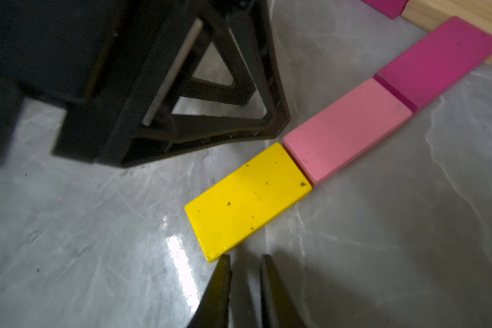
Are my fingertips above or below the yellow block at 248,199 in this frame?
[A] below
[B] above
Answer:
A
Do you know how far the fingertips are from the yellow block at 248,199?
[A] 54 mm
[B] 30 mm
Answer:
B
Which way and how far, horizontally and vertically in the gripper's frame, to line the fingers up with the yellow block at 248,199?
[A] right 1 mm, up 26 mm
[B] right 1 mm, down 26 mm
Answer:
A
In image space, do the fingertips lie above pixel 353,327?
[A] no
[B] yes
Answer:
B
